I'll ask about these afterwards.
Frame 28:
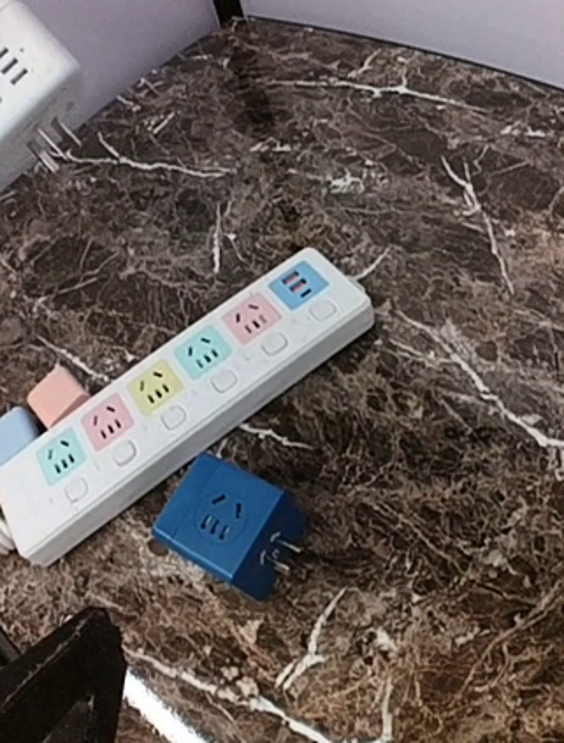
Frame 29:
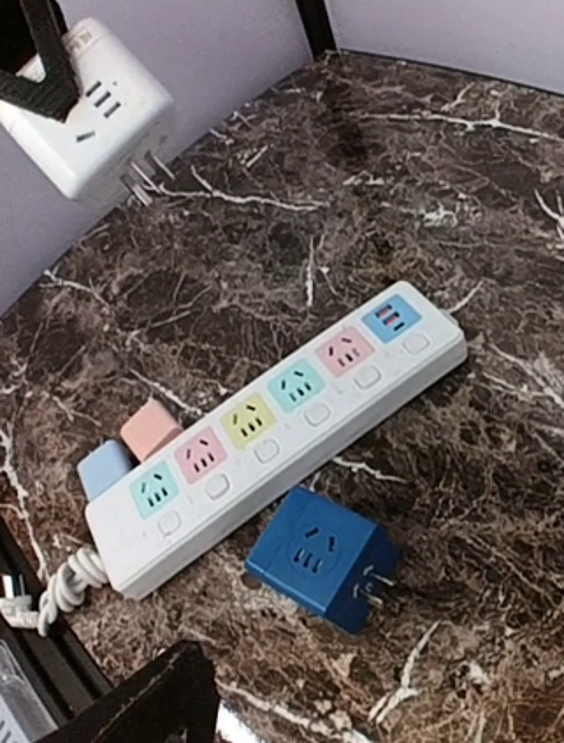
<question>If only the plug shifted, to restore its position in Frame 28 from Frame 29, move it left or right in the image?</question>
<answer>left</answer>
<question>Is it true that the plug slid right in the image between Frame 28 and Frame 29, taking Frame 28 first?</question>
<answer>yes</answer>
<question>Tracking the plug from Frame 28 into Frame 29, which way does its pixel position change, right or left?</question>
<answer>right</answer>
